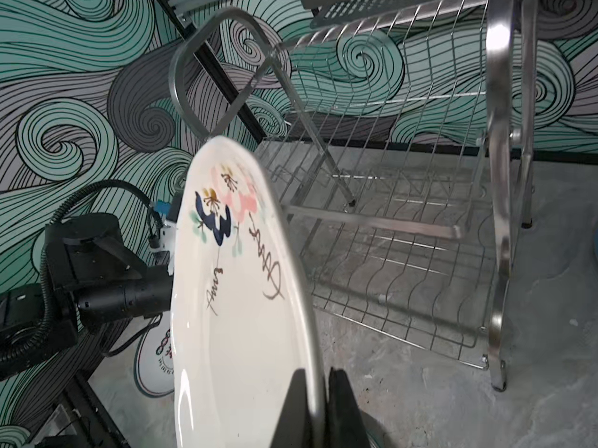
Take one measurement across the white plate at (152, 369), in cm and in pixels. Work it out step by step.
Real span: about 13.9 cm
Edges: (152, 328), (154, 397)
Span in pixels = sqrt((154 - 152)^2 + (397 - 328)^2) = 69 px
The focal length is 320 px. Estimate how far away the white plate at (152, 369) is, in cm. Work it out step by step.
Distance from the camera = focal length * real span / span in pixels = 320 * 13.9 / 69 = 64.5 cm
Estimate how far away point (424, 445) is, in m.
0.392
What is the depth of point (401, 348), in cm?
46.7
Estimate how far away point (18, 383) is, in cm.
65.8
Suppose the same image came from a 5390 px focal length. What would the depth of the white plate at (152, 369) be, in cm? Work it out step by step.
Distance from the camera = focal length * real span / span in pixels = 5390 * 13.9 / 69 = 1085.8 cm
